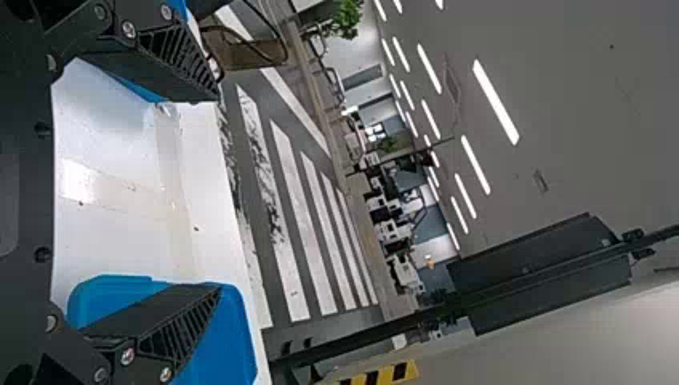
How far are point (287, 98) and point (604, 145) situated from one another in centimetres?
411.4

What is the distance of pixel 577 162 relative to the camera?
128.18 inches

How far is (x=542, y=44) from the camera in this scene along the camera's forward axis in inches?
121.50

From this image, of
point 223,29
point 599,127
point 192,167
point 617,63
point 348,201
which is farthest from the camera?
point 348,201

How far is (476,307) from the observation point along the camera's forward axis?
152.8cm

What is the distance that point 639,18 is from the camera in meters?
2.024

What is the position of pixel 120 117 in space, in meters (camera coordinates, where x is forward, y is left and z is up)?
(0.496, 0.322, 0.105)

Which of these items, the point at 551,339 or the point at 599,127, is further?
the point at 599,127

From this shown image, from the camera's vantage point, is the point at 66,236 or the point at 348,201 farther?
the point at 348,201

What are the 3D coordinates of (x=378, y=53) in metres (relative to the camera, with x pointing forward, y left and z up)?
(7.400, -0.720, 2.924)

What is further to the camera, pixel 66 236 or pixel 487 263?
pixel 487 263

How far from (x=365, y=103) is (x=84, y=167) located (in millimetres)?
7296

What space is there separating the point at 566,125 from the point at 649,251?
2148mm

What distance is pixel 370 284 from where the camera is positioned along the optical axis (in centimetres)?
637.6

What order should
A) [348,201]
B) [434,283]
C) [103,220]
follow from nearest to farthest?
[103,220] → [348,201] → [434,283]

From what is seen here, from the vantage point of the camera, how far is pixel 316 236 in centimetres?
406.4

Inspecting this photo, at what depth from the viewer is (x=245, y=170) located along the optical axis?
9.202ft

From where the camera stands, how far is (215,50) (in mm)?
2040

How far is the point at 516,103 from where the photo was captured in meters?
4.027

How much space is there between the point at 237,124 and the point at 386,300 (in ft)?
16.510

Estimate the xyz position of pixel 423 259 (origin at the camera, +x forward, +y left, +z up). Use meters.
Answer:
(8.240, -1.863, -1.615)

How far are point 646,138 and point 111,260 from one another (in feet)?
9.866

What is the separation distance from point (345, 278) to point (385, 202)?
11.524 feet
